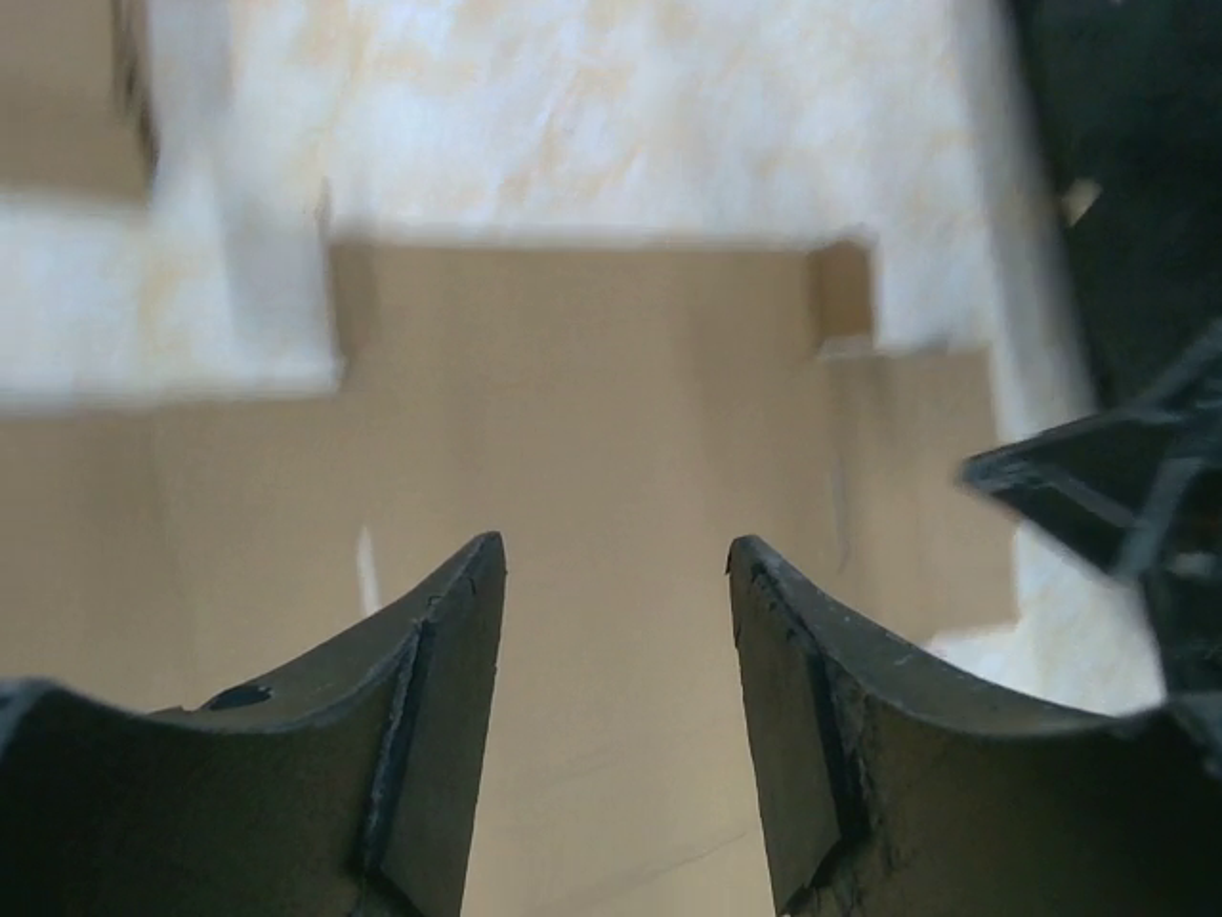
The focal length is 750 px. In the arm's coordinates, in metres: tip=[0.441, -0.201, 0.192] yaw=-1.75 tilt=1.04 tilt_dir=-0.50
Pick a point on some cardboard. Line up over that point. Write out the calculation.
Cardboard: at (625, 411)
Where the gripper would land: (429, 539)
Error right in the picture ≈ 0.091 m
Error up in the picture ≈ 0.059 m
Picture right, in the arm's axes = (cos(yaw), sin(yaw)) = (cos(-1.75), sin(-1.75)) = (-0.178, -0.984)
Picture up, in the arm's axes = (-sin(yaw), cos(yaw)) = (0.984, -0.178)
Move = error right * picture right + error up * picture up = 0.091 * (-0.178, -0.984) + 0.059 * (0.984, -0.178) = (0.042, -0.100) m
Target = tip + move = (0.441, -0.201) + (0.042, -0.100) = (0.483, -0.301) m
Length of the move = sqrt(0.042^2 + (-0.100)^2) = 0.108 m
Lined up to begin with (within 0.02 m)? 0.108 >= 0.02, so no
